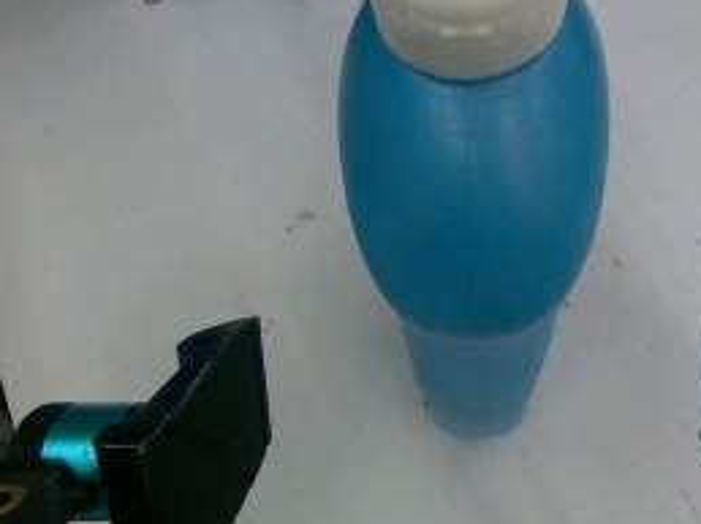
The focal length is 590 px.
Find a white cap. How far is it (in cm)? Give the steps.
Location: (460, 33)
Endpoints: (381, 33), (555, 33)
Span in pixels = 555 - 381 = 174 px
Physical span ≈ 2.7 cm
Depth = focal length * physical span / span in pixels = 590 * 2.7 / 174 = 9.2 cm
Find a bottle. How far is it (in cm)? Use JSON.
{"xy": [474, 77], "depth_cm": 9.2}
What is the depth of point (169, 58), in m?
0.335
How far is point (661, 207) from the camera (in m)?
0.274
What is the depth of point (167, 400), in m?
0.075
